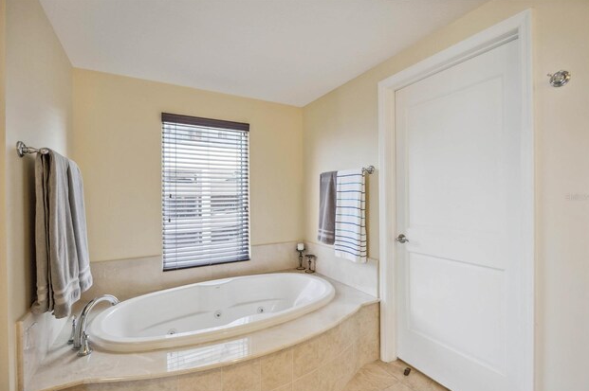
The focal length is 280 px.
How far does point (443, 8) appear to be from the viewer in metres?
1.51

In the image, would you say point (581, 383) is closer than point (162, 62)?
Yes

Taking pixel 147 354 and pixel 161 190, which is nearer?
pixel 147 354

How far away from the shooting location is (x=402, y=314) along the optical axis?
2.05 meters

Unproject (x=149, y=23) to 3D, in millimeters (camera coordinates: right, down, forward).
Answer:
(-820, -974, 1589)

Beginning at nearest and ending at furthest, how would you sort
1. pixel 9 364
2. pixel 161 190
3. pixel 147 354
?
pixel 9 364 < pixel 147 354 < pixel 161 190

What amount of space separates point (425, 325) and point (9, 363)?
85.6 inches

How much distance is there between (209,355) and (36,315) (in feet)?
2.67

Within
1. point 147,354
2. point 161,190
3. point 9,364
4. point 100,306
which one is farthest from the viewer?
point 161,190

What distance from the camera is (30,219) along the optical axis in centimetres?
133

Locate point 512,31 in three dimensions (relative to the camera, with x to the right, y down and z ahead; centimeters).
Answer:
(106, -80, 136)

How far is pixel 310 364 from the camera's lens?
5.24 feet

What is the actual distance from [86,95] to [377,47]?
2.15 metres

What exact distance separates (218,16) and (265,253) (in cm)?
205

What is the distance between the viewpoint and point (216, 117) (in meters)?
2.62

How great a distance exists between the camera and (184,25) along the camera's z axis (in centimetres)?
161

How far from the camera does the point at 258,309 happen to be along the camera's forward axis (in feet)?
8.32

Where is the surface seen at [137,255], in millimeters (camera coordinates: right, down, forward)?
(-1288, 490, 2291)

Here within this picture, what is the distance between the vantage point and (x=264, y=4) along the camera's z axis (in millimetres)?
1444

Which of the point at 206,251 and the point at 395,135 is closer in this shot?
the point at 395,135

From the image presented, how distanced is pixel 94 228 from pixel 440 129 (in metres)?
2.57

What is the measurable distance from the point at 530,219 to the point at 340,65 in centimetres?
157

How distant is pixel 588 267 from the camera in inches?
44.3
